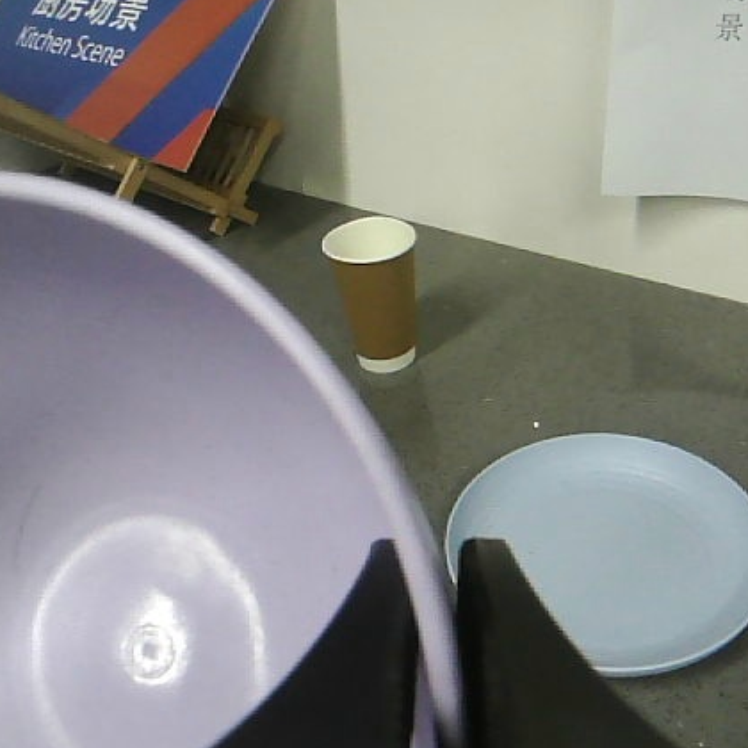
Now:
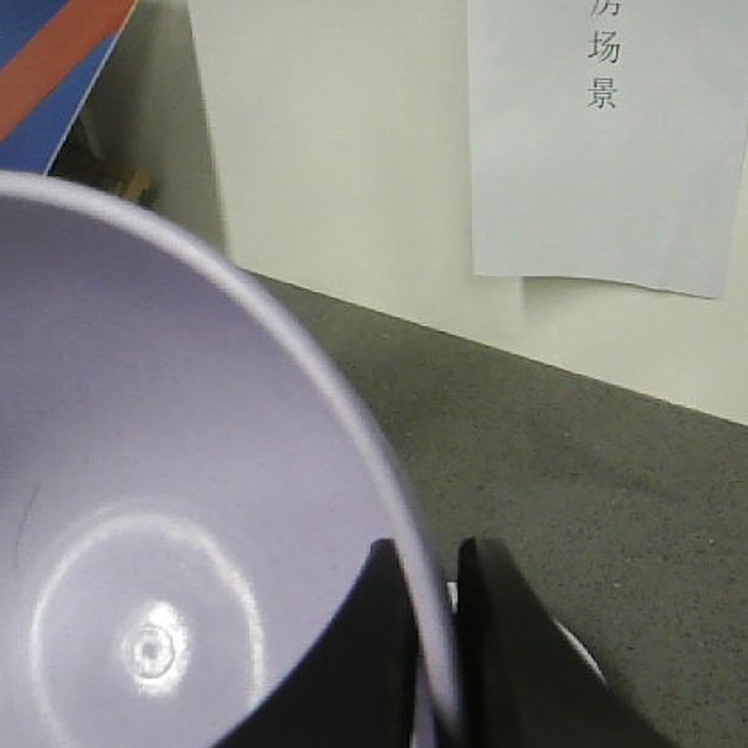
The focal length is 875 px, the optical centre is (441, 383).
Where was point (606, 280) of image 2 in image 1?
[717, 199]
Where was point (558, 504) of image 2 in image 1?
[681, 386]
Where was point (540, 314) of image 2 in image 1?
[651, 232]
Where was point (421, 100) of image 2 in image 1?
[552, 42]
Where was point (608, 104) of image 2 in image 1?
[733, 37]
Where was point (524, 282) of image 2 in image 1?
[639, 203]
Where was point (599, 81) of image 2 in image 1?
[727, 16]
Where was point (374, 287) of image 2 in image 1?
[490, 218]
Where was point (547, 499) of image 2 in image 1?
[671, 382]
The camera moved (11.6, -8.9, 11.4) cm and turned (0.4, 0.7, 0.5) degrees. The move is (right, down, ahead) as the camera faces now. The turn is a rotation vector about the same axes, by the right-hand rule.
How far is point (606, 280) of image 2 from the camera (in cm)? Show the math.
Same point in image 1: (717, 199)
Lens distortion: small
Without the rotation = (717, 199) rotated by (-0.4, -0.7, -0.5) degrees = (703, 204)
Parallax in x = 703 - 606 = 97 px
Pixels from centre = 703 - 441 = 262 px
Depth = (focal length * move right - pixels from centre * move ahead) / parallax = (875 * 11.6 - 262 * 11.4) / 97 = (10150 - 2986.8) / 97 = 7163.2 / 97 = 73.8 cm
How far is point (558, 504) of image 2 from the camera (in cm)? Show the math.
Same point in image 1: (681, 386)
Lens distortion: small
Without the rotation = (681, 386) rotated by (-0.4, -0.7, -0.5) degrees = (670, 390)
Parallax in y = 390 - 504 = -114 px
Pixels from centre = 390 - 383 = 7 px
Depth = (focal length * move down - pixels from centre * move ahead) / parallax = (875 * (-8.9) - 7 * 11.4) / (-114) = (-7787.5 - 79.8) / (-114) = -7867.3 / (-114) = 69.0 cm
